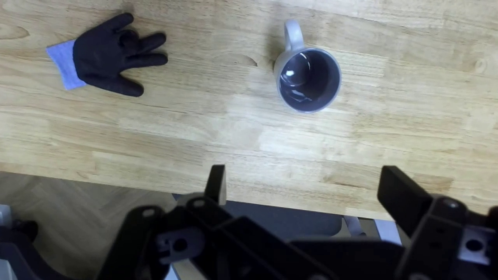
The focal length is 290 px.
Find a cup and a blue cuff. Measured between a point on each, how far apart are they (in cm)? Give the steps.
Cup: pixel (311, 84), depth ≈ 47.5 cm
Blue cuff: pixel (66, 63), depth ≈ 47.4 cm
Offset in the image plane ≈ 40.7 cm
Depth offset = 47.5 - 47.4 = 0.1 cm
Distance = √(offset in the image plane² + depth offset²) = √(40.7² + 0.1²) = 40.7 cm
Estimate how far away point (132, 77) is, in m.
0.491
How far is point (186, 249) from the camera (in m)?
0.116
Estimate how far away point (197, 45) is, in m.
0.473
